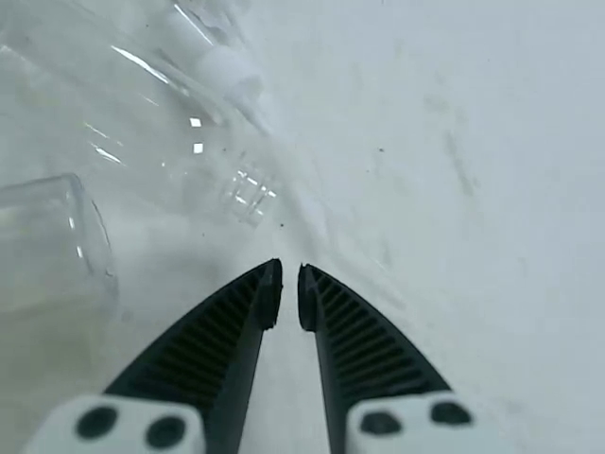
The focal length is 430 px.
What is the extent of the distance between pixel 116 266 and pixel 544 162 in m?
0.198

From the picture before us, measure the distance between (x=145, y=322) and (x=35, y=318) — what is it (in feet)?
0.112

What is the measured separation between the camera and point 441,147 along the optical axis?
19.7cm

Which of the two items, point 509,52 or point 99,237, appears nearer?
point 99,237

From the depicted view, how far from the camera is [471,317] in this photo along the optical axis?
181 mm

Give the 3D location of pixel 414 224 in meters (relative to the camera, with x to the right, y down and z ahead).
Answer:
(0.044, -0.001, 0.183)

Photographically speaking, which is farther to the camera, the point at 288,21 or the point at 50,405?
the point at 288,21

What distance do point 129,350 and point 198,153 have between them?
3.04 inches

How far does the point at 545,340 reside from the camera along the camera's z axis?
18.4 centimetres

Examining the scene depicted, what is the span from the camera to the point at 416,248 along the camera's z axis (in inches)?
7.17

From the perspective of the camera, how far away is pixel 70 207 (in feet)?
0.500

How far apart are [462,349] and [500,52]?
0.153m

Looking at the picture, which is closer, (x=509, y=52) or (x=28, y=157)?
(x=28, y=157)

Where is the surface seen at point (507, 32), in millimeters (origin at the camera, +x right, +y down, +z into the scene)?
(105, -104, 228)

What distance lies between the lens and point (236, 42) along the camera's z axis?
18.5cm

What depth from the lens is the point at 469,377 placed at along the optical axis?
0.175 meters

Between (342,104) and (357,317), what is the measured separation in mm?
111

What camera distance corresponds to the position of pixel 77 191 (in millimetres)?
155

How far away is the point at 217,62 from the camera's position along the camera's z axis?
0.177 m

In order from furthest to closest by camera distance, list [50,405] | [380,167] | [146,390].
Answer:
[380,167] → [50,405] → [146,390]

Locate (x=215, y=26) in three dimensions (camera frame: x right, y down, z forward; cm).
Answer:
(-4.1, -8.6, 18.3)

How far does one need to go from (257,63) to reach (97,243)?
0.325 ft

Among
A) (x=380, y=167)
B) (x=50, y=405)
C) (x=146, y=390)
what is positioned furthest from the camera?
(x=380, y=167)
